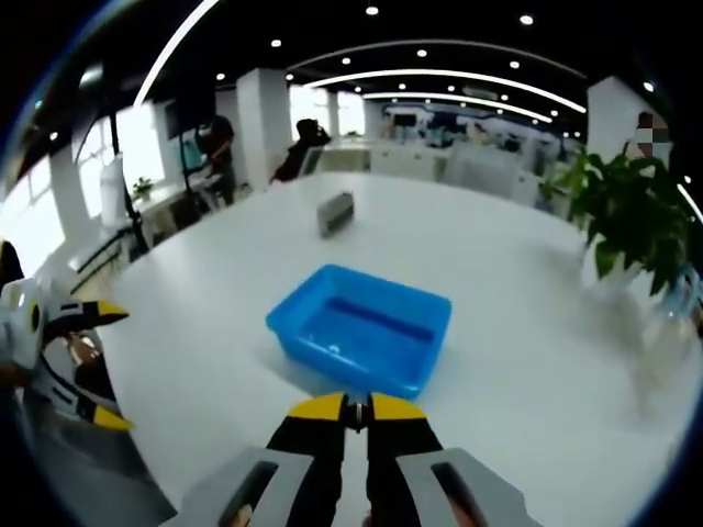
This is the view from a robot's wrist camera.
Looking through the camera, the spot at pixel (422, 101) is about 443.4 centimetres away.
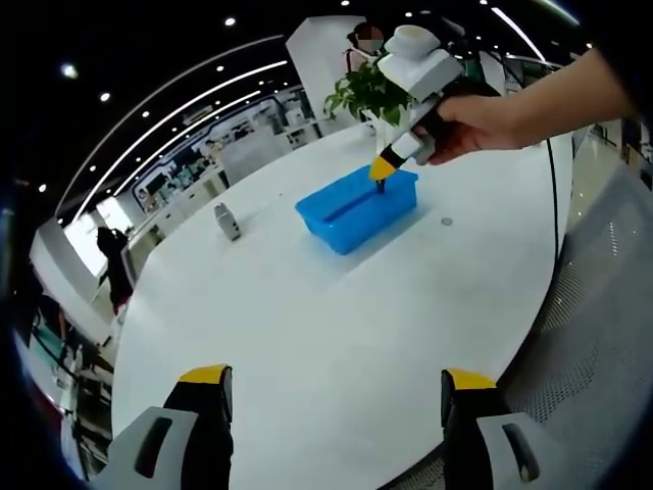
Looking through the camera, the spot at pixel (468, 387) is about 7.4 centimetres away.
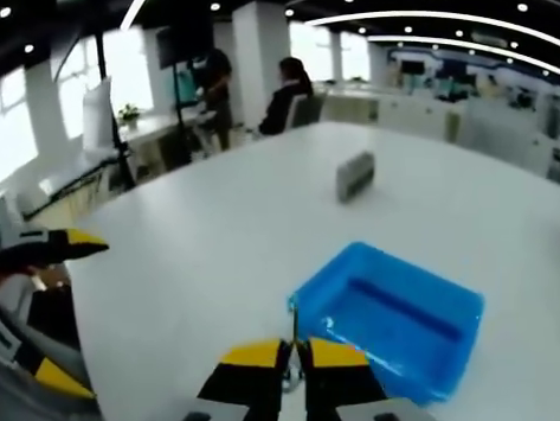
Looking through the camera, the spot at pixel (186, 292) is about 31.4 centimetres away.
